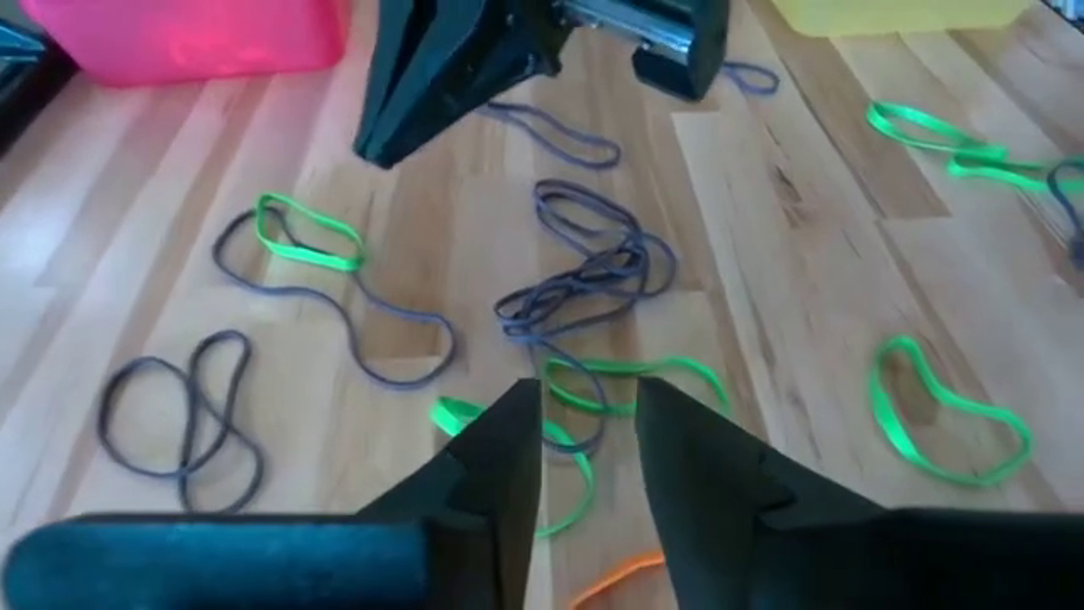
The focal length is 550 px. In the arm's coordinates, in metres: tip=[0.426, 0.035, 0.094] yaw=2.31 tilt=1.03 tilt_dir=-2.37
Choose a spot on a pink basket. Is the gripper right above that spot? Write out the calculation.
Pink basket: pixel (138, 41)
Where the gripper would land: (588, 552)
Gap right in the picture ≈ -0.276 m
Gap up in the picture ≈ 0.298 m
Picture right, in the arm's axes = (cos(yaw), sin(yaw)) = (cos(2.31), sin(2.31)) = (-0.674, 0.739)
Picture up, in the arm's axes = (-sin(yaw), cos(yaw)) = (-0.739, -0.674)
Move = gap right × picture right + gap up × picture up = -0.276 × (-0.674, 0.739) + 0.298 × (-0.739, -0.674) = (-0.034, -0.405) m
Goal = tip + move = (0.426, 0.035) + (-0.034, -0.405) = (0.392, -0.370) m
Length of the move = √((-0.034)² + (-0.405)²) = 0.406 m
Lined up (within 0.02 m)? 0.406 ≥ 0.02, so no
